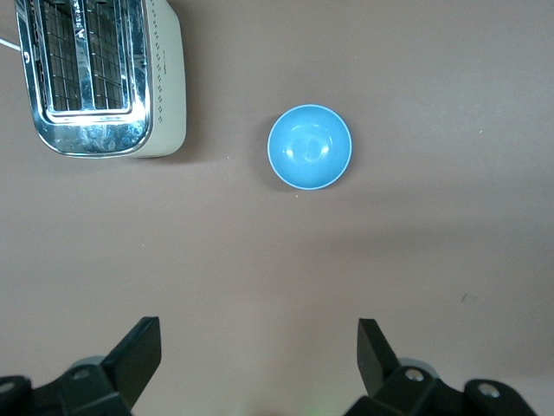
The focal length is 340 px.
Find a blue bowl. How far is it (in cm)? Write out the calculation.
Location: (310, 140)
Edge pixels: (309, 104), (309, 189)
Size in pixels = 189 − 104 = 85 px
Physical size ≈ 13.5 cm
Depth = focal length × physical size ÷ size in pixels = 340 × 13.5 ÷ 85 = 54.0 cm
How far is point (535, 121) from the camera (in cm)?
58.0
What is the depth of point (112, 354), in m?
0.118
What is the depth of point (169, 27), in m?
0.476
